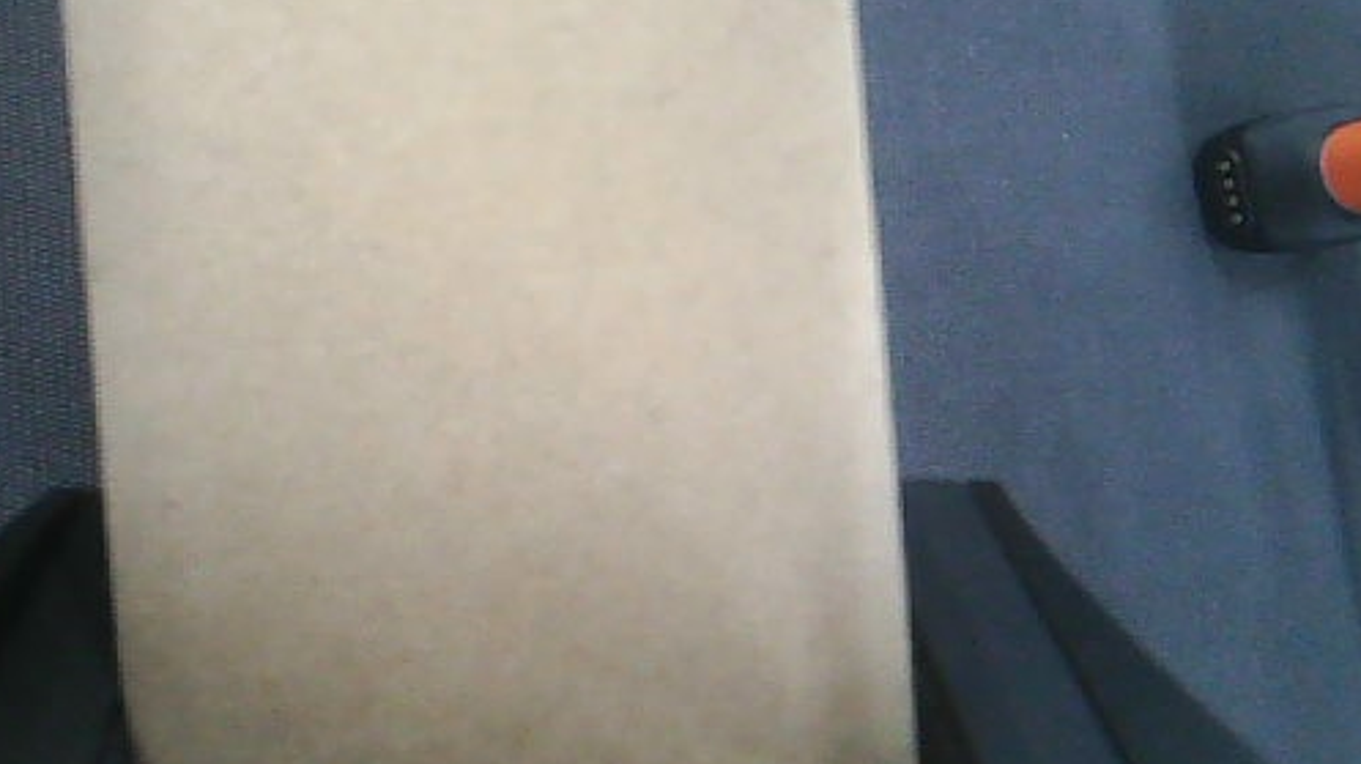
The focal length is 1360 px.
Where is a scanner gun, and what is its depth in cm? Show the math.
Position in the image: (1304, 173)
Edges: (1302, 113), (1302, 250)
Apparent size = 250 - 113 = 137 px
Physical size: about 4.6 cm
Distance from the camera = focal length * physical size / apparent size = 1360 * 4.6 / 137 = 45.7 cm
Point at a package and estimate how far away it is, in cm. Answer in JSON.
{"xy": [466, 193], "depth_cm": 7.9}
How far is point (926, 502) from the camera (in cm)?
9.3
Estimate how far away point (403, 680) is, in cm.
7.7
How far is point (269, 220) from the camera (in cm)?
8.0
